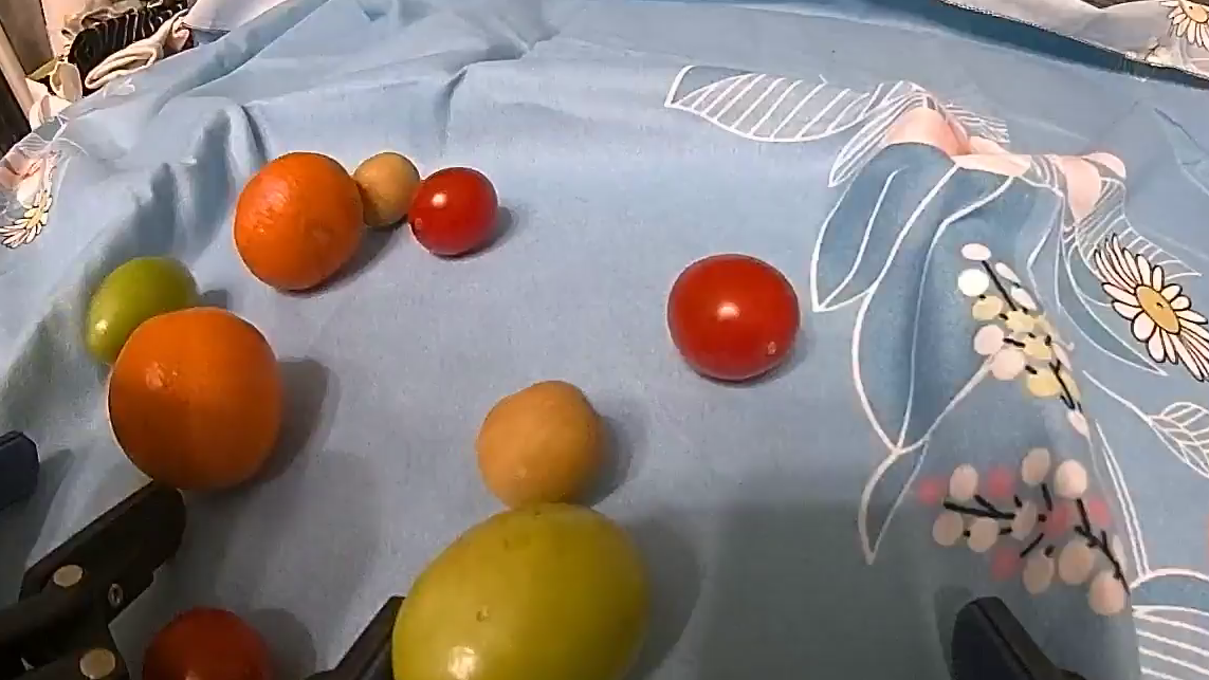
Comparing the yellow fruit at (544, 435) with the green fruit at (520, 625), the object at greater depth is the yellow fruit.
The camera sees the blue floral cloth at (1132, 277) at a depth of 210 millimeters.
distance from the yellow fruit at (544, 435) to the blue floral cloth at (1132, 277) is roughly 227 millimeters
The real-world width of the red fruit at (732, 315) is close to 30 millimeters.
